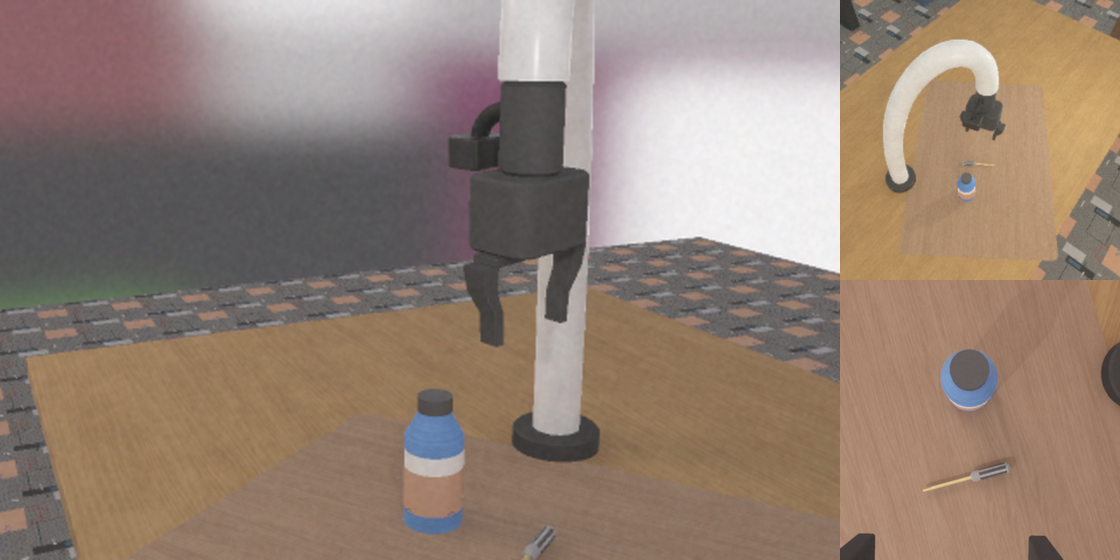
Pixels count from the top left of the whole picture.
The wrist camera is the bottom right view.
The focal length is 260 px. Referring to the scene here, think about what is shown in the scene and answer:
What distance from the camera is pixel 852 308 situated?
0.30m

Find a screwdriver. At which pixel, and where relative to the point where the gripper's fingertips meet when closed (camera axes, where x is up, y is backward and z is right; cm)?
[977, 475], offset (-0.6, -18.3, 0.9)

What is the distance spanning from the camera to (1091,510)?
31.3cm

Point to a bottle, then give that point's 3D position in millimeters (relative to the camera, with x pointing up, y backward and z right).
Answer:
[969, 379], at (30, -194, -8)

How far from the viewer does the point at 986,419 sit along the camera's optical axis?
12.18 inches

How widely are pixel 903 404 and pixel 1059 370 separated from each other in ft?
0.63

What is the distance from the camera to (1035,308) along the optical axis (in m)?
0.32

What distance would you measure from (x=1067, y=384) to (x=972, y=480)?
0.531 ft

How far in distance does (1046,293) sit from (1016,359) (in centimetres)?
8.8

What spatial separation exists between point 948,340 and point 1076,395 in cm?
16.8

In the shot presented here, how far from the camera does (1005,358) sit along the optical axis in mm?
312

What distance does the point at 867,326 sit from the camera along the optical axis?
0.30m

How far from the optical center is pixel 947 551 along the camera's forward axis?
0.30 metres

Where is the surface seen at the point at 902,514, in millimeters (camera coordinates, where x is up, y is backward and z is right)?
(-110, -303, -90)

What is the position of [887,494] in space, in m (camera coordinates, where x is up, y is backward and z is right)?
(-0.087, -0.303, -0.107)

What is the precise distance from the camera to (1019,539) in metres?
0.31
